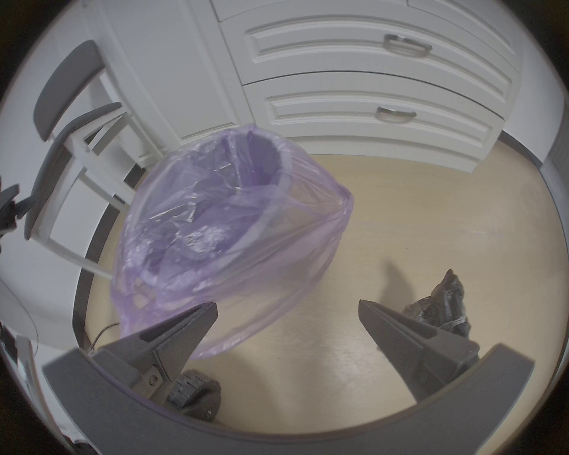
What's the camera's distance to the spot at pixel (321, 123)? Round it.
About 15 in
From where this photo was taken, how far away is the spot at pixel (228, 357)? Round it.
About 10 in
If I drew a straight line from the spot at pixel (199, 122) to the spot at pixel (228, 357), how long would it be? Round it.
About 27 in
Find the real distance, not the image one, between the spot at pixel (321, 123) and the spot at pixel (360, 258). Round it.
About 15 in
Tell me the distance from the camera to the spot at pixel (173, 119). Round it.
About 16 in
